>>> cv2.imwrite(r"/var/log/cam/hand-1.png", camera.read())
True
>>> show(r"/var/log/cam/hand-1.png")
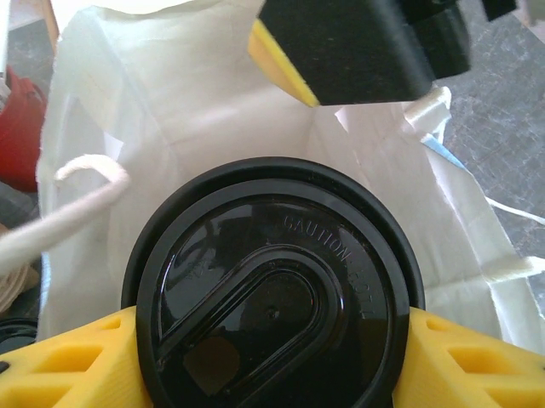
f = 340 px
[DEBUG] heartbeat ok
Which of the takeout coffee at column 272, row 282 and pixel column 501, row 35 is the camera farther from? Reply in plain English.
Probably pixel column 501, row 35.
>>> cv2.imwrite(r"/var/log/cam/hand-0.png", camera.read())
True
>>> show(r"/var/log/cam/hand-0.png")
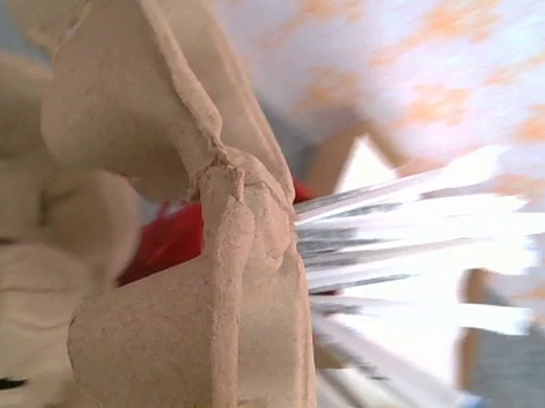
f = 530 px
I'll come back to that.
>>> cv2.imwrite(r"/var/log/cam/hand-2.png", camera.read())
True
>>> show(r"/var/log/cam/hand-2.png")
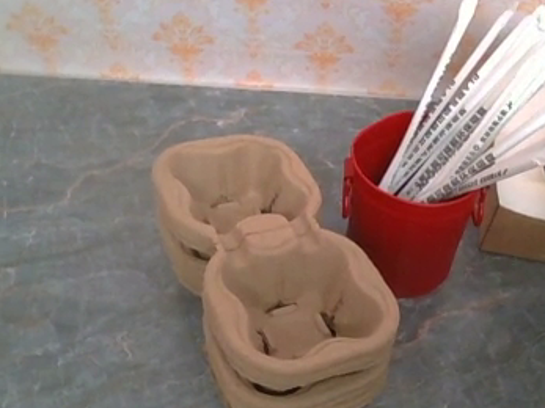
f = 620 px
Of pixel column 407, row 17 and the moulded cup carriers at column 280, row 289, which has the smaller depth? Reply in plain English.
The moulded cup carriers at column 280, row 289 are the nearer one.
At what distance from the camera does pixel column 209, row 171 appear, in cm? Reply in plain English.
Maybe 46.5 cm.
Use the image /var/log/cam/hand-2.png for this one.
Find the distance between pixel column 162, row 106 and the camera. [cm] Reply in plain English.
64.1 cm.
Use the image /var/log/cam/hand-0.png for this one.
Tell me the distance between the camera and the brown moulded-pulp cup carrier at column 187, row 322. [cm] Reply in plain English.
Depth: 10.1 cm.
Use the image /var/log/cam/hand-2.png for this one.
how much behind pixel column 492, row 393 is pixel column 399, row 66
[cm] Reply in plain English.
Roughly 22.0 cm farther from the camera.
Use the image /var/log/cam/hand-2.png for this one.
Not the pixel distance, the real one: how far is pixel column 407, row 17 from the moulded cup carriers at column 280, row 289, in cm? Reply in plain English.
About 34.3 cm, straight-line.
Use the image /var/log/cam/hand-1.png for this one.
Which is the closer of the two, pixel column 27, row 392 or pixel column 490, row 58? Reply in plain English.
The closer one is pixel column 27, row 392.
